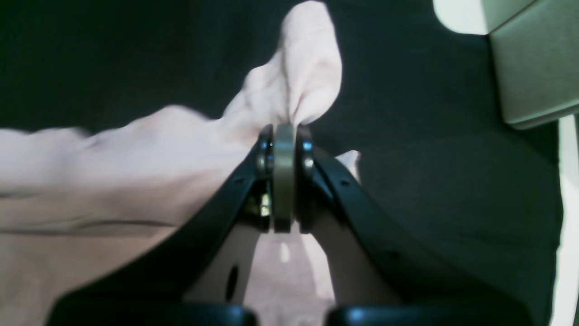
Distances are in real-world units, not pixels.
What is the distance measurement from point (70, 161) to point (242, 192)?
168 mm

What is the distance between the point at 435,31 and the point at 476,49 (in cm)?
5.4

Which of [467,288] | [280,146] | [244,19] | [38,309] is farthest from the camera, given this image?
[244,19]

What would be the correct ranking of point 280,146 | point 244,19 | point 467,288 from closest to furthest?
point 467,288
point 280,146
point 244,19

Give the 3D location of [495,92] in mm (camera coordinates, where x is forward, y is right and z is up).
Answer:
(277, 231, 80)

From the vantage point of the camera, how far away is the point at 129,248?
0.175 meters

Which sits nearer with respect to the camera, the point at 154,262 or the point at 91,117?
the point at 154,262

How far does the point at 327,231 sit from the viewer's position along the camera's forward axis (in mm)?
85

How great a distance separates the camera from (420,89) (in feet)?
0.854

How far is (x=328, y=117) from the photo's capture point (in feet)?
0.781

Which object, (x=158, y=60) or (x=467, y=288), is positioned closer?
(x=467, y=288)

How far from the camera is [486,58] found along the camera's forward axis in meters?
0.282

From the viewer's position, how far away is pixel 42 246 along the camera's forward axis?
0.550ft

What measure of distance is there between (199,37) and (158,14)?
4.2 cm

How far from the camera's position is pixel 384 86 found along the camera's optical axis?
25.4 cm

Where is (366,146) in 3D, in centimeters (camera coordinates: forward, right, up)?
(24.0, 7.4, 1.6)

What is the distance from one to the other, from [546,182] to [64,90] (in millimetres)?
481

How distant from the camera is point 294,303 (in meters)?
0.193

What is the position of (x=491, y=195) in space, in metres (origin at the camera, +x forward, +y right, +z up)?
(0.255, 0.209, -0.033)

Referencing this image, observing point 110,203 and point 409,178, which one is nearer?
point 110,203

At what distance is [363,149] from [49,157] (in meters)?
0.248

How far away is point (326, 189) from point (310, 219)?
0.024 metres

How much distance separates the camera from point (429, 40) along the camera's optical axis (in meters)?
0.273
